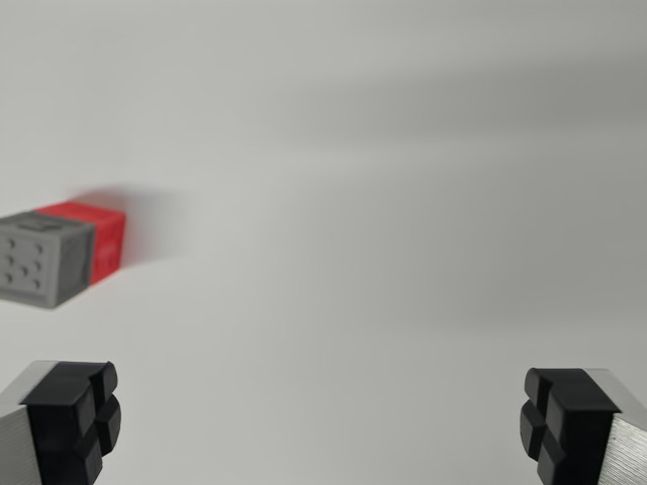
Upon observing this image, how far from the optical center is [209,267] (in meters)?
0.462

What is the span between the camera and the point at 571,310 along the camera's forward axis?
463mm

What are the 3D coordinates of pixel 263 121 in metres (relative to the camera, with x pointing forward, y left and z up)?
(0.437, 0.059, 0.104)

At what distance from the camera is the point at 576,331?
0.467 meters

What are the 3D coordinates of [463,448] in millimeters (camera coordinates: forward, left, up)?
(492, -125, -195)

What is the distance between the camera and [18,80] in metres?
0.435

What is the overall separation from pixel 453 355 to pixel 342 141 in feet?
0.720

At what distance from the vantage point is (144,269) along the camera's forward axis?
18.28 inches

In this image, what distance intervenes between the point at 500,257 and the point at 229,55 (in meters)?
0.290

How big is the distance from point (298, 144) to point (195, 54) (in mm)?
112

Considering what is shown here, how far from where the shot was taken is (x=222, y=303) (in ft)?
1.539

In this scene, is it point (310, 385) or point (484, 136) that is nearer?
point (484, 136)

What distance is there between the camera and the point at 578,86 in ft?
1.398

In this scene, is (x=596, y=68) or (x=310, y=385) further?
(x=310, y=385)

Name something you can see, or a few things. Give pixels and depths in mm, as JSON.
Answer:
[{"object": "red cube", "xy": [101, 237], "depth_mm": 415}, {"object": "plain pale table", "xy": [384, 202], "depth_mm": 448}, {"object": "grey cube", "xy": [42, 260], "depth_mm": 357}]

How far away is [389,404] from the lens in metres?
0.485

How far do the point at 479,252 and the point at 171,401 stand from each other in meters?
0.319

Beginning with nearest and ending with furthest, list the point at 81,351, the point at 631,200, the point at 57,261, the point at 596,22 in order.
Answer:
1. the point at 57,261
2. the point at 596,22
3. the point at 631,200
4. the point at 81,351
